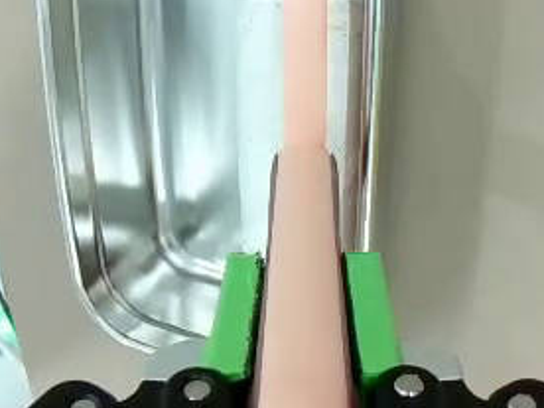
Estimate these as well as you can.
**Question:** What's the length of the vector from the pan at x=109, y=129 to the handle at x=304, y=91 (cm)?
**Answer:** 14.9 cm

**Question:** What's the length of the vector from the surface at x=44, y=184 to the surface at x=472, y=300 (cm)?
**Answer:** 22.2 cm

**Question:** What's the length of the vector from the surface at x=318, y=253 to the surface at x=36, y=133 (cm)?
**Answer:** 25.4 cm

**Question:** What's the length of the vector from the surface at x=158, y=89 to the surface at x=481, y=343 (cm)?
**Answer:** 17.4 cm

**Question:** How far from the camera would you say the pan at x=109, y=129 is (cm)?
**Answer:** 29.4 cm

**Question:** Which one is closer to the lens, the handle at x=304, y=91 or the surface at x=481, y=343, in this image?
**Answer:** the handle at x=304, y=91

